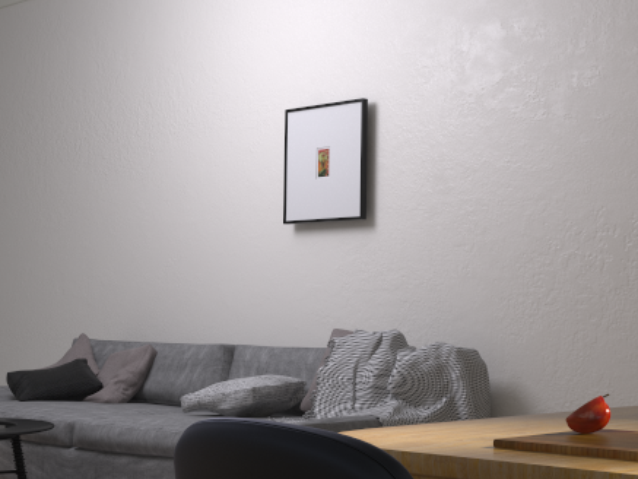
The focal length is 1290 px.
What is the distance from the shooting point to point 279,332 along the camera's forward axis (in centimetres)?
666

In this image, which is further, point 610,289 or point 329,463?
point 610,289

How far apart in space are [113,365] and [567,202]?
9.16ft

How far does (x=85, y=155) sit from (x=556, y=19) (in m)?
3.66

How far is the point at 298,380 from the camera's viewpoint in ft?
19.1

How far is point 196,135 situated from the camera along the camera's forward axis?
23.9 ft

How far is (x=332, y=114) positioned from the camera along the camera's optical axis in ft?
20.8

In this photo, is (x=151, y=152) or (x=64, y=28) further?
(x=64, y=28)

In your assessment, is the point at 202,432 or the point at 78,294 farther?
the point at 78,294

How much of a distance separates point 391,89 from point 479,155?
0.66 metres

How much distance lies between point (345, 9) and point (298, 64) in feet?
1.37

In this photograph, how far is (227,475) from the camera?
3.82ft

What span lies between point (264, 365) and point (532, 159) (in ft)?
5.43

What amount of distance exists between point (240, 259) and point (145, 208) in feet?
3.07

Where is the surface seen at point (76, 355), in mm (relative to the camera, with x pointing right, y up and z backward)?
(-1267, -617, -7156)

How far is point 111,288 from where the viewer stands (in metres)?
7.83

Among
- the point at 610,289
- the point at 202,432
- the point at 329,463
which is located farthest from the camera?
the point at 610,289

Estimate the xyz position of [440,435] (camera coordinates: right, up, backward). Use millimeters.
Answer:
(152, -247, -1624)

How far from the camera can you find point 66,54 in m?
8.34

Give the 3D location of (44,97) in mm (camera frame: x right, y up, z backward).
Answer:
(-1704, 897, -8519)

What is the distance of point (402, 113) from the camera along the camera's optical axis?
19.9 ft

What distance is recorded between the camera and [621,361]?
16.5 feet

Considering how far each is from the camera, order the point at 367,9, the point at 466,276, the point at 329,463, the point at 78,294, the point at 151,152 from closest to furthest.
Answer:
1. the point at 329,463
2. the point at 466,276
3. the point at 367,9
4. the point at 151,152
5. the point at 78,294
